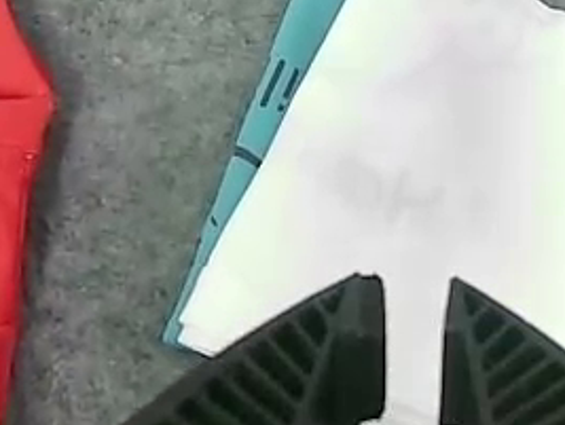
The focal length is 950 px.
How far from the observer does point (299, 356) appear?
12.3 centimetres

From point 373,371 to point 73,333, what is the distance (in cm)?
21.9

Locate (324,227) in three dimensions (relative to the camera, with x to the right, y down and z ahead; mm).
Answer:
(14, 5, 312)

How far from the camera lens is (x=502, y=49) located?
0.326 metres

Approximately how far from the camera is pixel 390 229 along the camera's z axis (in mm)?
314

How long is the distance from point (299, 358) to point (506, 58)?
0.228 m

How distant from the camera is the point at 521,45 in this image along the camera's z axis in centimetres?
32.7

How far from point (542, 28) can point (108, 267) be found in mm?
171

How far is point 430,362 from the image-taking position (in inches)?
12.02

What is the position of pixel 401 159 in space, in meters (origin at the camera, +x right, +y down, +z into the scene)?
(0.039, -0.018, 0.318)

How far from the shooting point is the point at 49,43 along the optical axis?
353 mm

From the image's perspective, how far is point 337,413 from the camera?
125 millimetres

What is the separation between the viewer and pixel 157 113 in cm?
35.1

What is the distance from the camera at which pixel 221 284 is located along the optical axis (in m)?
0.304

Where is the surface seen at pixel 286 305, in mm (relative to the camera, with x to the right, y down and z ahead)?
(2, 29, 306)

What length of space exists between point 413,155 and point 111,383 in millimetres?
123
